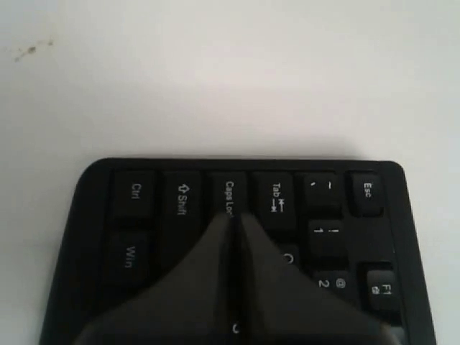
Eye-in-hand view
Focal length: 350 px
What does the key near (275, 205) measure across?
a. 15 millimeters
b. 31 millimeters
a.
